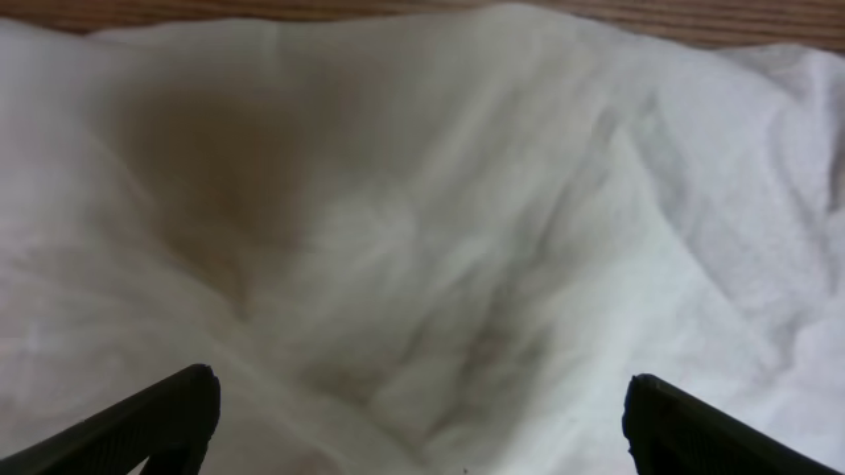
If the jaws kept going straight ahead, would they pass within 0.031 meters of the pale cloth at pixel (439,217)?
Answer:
yes
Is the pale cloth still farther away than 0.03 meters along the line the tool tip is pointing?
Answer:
yes
